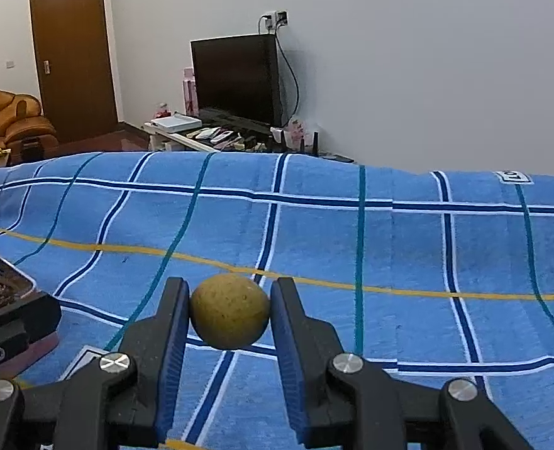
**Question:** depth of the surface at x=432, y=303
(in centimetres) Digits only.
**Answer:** 26.5

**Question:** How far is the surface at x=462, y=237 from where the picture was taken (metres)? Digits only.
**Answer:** 0.296

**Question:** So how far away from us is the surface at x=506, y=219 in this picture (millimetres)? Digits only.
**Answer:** 290

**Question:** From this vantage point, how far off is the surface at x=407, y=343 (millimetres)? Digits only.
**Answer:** 230

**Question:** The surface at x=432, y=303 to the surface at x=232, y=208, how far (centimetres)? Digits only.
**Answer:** 19.1

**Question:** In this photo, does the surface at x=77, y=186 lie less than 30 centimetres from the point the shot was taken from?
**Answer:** No

